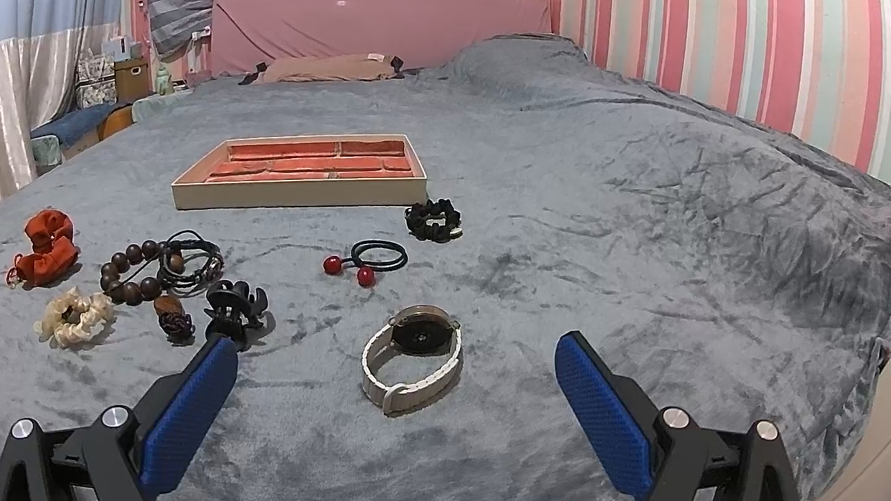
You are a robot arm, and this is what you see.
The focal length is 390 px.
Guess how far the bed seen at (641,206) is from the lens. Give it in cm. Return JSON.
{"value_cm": 45.7}
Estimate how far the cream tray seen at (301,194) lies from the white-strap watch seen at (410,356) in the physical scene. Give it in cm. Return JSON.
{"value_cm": 27.9}
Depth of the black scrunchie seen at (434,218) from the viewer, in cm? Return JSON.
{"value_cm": 45.1}
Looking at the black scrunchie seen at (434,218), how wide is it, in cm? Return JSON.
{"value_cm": 6.5}
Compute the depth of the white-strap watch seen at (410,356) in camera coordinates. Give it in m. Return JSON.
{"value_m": 0.262}
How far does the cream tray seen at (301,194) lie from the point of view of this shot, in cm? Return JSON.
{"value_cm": 47.1}
